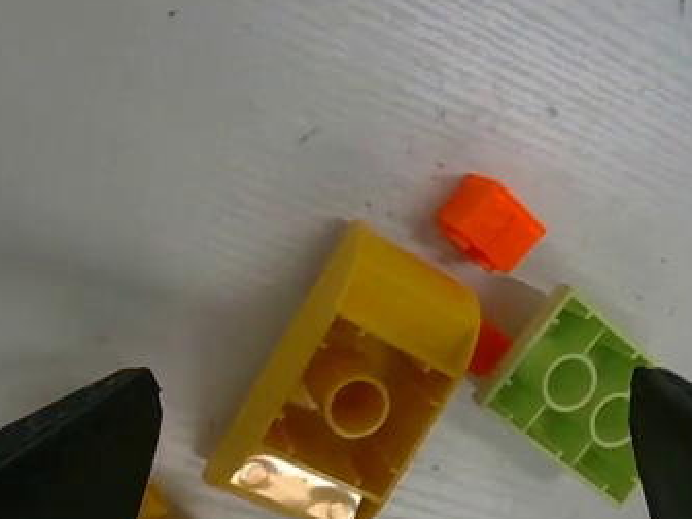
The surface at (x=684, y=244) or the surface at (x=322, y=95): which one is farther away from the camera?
The surface at (x=684, y=244)
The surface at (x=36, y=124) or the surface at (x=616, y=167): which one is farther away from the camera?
The surface at (x=616, y=167)
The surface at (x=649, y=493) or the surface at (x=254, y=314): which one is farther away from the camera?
The surface at (x=254, y=314)
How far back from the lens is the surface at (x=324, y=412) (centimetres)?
~15.7 cm
